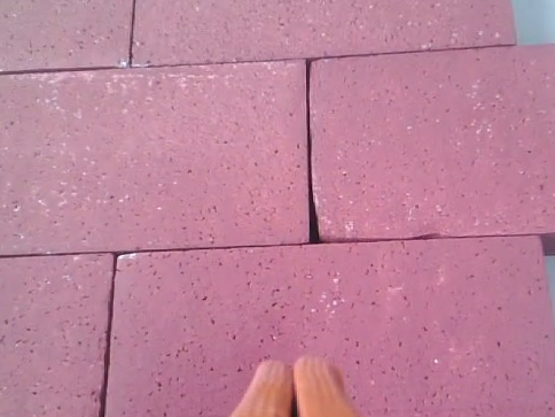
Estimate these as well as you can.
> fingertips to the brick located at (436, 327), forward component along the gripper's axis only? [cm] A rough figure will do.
The brick located at (436, 327): 17 cm.
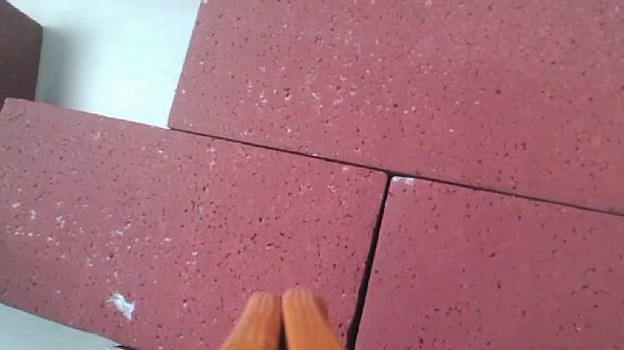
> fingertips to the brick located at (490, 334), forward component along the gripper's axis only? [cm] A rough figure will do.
The brick located at (490, 334): 9 cm.
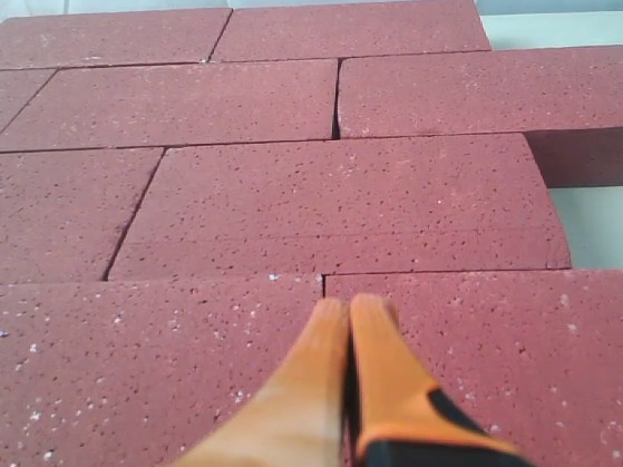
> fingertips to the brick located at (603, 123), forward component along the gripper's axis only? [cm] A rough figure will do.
The brick located at (603, 123): 25 cm.
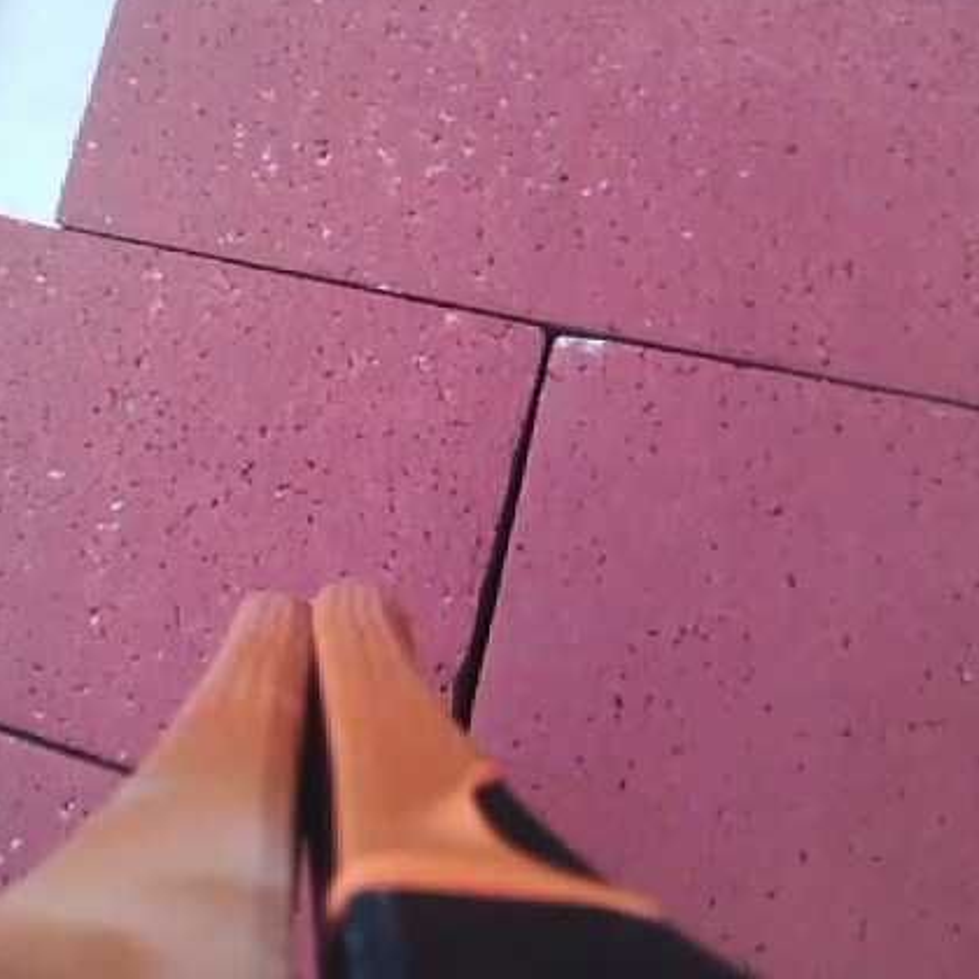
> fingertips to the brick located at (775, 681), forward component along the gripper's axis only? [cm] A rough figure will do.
The brick located at (775, 681): 9 cm.
